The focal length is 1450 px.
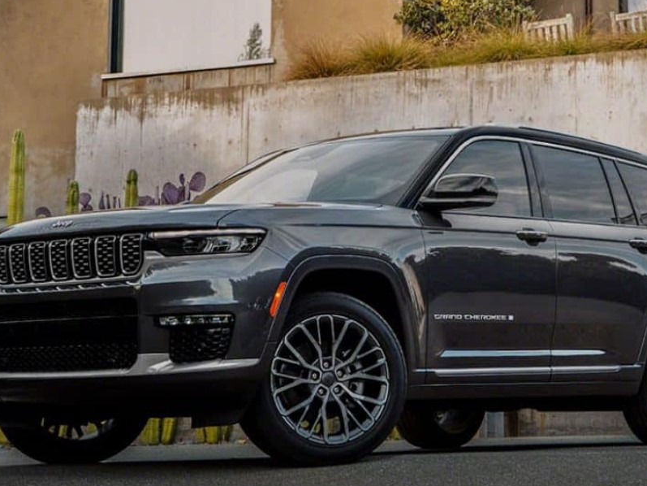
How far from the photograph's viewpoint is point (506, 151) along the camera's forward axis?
25.4ft

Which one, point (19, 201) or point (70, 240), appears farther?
point (19, 201)

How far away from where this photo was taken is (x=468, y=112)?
15907 mm

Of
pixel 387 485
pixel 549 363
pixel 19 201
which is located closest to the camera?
pixel 387 485

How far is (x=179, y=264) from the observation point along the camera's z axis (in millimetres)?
6093

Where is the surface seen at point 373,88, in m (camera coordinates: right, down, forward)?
(0.56, -1.76, 16.47)

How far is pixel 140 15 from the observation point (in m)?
20.4

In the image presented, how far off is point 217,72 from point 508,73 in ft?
16.8

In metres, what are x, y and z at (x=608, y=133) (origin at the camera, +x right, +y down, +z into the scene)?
(3.01, -1.15, 15.29)

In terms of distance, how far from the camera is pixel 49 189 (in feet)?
66.0

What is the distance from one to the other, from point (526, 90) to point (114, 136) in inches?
211

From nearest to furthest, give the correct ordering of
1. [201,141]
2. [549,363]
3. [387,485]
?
[387,485] < [549,363] < [201,141]

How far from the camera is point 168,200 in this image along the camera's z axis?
17.6m

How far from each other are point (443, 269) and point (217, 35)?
13.3 m

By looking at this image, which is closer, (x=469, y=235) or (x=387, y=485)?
(x=387, y=485)

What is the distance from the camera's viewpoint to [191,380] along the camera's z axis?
237 inches

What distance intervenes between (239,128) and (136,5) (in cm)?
425

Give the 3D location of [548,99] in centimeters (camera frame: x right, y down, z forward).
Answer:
(242, -155, 1560)

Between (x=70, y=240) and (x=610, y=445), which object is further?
(x=610, y=445)

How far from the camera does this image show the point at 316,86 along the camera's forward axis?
16.7 metres

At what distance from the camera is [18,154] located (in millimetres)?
13170

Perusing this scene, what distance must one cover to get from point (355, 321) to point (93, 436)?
1.73 meters

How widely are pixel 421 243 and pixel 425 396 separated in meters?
0.73
